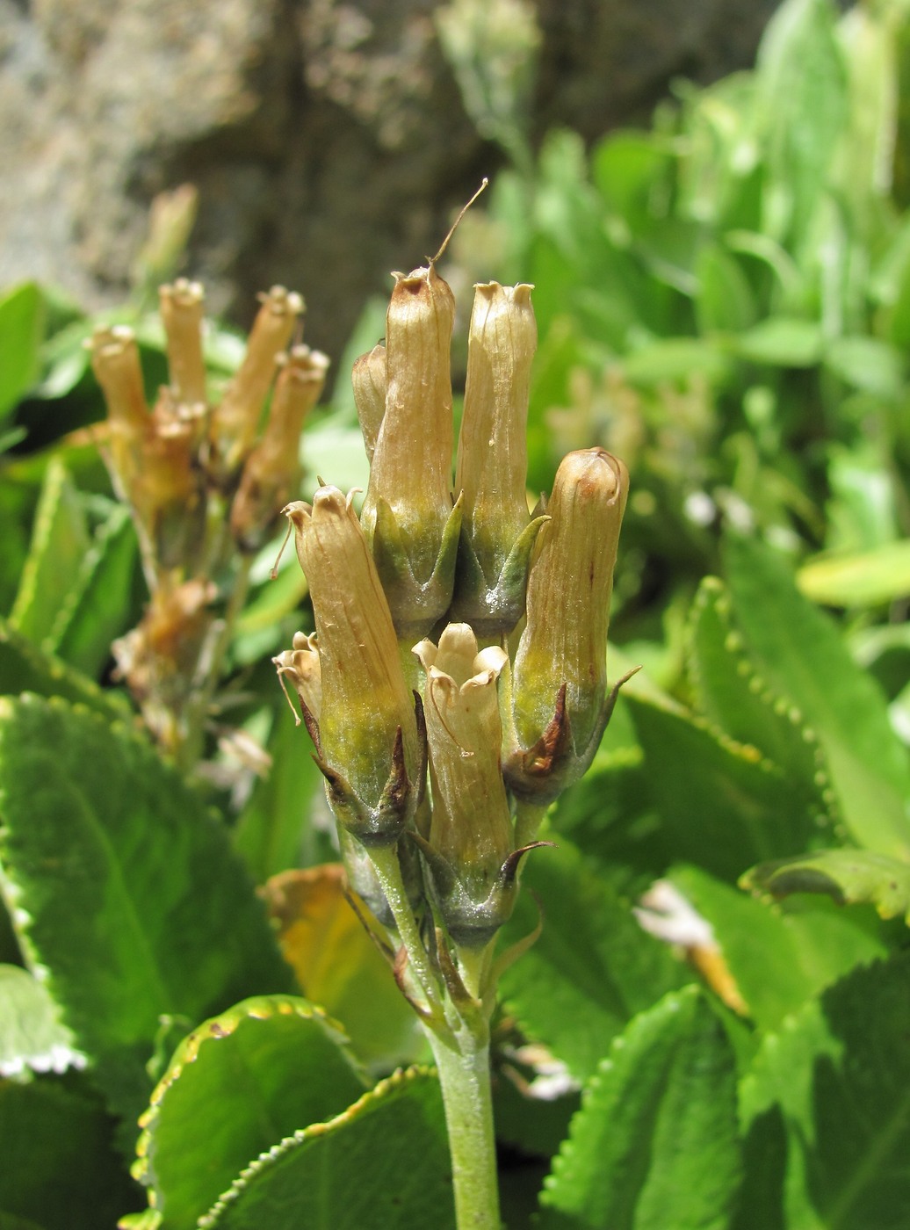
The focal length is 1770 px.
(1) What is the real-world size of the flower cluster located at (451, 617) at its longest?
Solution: It's about 1.1 inches long.
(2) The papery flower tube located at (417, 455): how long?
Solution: Around 0.6 inches, longest side.
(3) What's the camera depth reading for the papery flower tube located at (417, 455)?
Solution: The depth is 2.9 inches.
